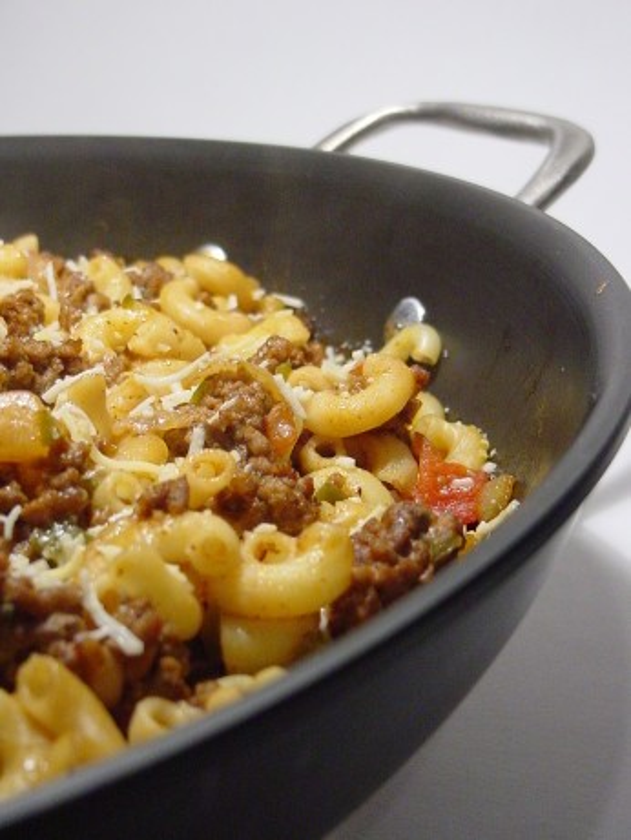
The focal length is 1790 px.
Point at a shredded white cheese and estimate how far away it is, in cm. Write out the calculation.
Location: (110, 622)
Endpoints: (81, 576), (137, 655)
Span in pixels = sqrt((137 - 81)^2 + (655 - 576)^2) = 97 px
True span: about 1.9 cm
Distance = focal length * true span / span in pixels = 1790 * 1.9 / 97 = 35.1 cm
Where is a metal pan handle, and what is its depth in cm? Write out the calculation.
Location: (487, 121)
Endpoints: (323, 139), (593, 153)
Span in pixels = sqrt((593 - 323)^2 + (153 - 139)^2) = 270 px
True span: about 7.5 cm
Distance = focal length * true span / span in pixels = 1790 * 7.5 / 270 = 49.7 cm
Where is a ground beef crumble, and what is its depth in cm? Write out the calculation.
Location: (393, 560)
Endpoints: (329, 625), (449, 514)
Span in pixels = sqrt((449 - 329)^2 + (625 - 514)^2) = 163 px
True span: about 3.6 cm
Distance = focal length * true span / span in pixels = 1790 * 3.6 / 163 = 39.5 cm
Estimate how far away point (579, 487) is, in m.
0.339
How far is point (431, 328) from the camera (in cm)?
49.0
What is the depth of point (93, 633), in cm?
36.0
